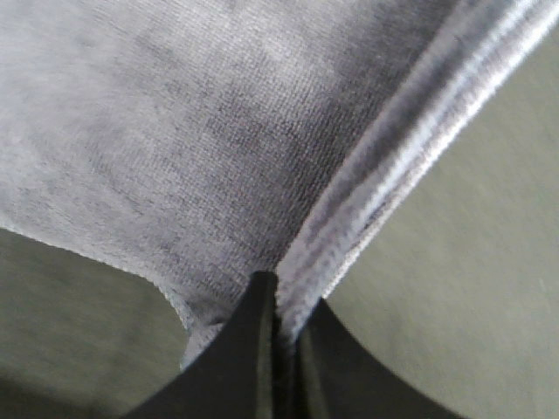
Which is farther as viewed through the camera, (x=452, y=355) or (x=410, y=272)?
(x=452, y=355)

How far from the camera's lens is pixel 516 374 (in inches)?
10.04

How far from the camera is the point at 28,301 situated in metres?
0.192

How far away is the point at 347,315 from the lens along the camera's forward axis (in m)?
0.222

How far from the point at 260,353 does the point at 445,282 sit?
6.94 inches

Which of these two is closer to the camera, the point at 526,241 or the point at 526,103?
the point at 526,103

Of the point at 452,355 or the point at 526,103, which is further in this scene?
the point at 452,355

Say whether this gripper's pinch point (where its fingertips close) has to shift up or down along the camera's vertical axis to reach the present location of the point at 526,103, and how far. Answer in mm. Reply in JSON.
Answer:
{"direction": "up", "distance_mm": 73}

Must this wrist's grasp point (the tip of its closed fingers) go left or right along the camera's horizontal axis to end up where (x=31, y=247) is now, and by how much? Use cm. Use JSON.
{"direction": "left", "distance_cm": 10.5}

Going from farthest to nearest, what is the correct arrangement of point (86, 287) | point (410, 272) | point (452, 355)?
point (452, 355) → point (410, 272) → point (86, 287)

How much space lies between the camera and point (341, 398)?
0.063 metres

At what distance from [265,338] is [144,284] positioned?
0.428 feet

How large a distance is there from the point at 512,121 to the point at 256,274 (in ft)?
0.523

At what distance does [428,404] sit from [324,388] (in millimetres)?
15

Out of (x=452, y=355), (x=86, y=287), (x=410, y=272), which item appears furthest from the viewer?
(x=452, y=355)

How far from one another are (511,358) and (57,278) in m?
0.246

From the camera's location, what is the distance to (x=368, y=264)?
216mm

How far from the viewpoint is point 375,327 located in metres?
0.228

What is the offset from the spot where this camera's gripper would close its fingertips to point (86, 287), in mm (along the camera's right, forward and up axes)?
(-86, 74, -12)

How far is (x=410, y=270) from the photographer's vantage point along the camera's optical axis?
221 millimetres

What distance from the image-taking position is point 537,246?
0.231 meters

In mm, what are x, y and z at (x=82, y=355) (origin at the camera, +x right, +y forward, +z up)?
(-91, 204, -77)

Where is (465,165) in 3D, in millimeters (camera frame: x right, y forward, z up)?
(91, 209, 12)

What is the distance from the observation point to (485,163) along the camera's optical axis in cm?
21.1

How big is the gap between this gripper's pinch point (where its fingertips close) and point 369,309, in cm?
11.7

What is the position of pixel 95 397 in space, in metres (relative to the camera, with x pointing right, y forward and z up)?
(-0.088, 0.211, -0.101)

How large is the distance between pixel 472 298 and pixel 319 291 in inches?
6.47
